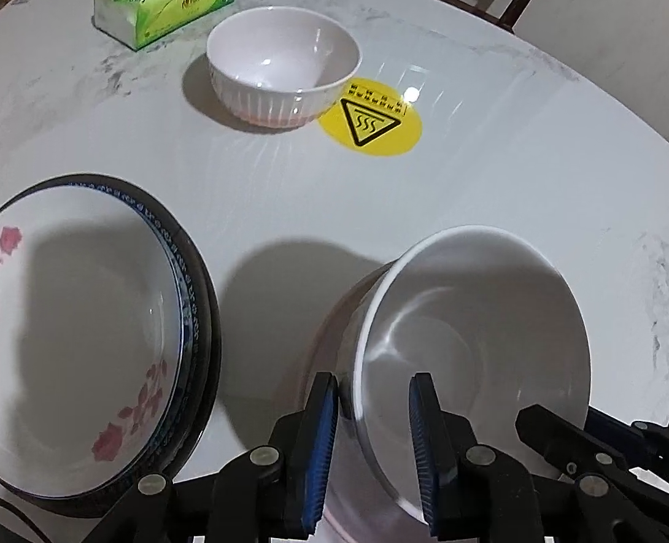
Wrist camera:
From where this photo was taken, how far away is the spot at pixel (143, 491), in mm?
64
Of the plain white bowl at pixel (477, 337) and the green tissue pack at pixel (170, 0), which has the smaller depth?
plain white bowl
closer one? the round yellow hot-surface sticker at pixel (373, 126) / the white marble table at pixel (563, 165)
round yellow hot-surface sticker
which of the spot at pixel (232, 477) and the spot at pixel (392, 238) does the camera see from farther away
spot at pixel (392, 238)
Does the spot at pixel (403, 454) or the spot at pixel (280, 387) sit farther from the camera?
spot at pixel (280, 387)
